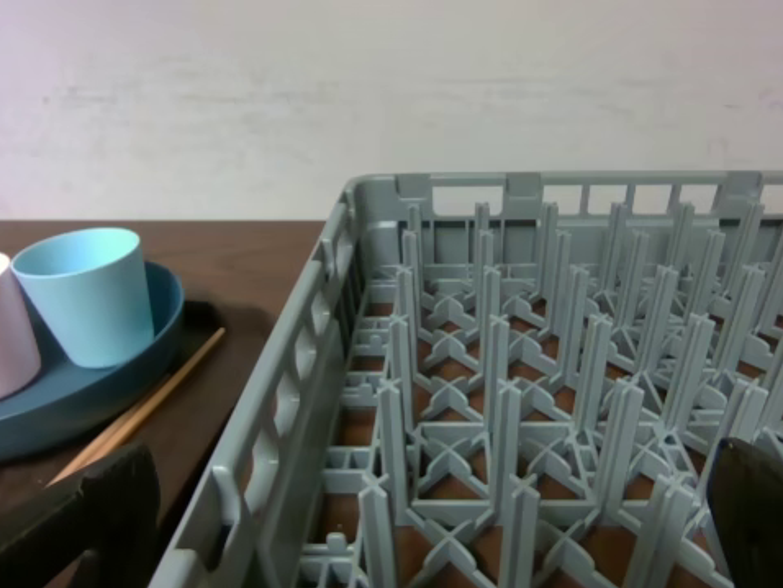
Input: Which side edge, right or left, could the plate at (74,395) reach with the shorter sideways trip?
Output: Left.
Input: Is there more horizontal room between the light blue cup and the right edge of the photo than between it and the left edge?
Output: Yes.
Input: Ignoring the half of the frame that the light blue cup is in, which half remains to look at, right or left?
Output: Right.
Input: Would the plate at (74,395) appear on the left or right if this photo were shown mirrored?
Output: Right.
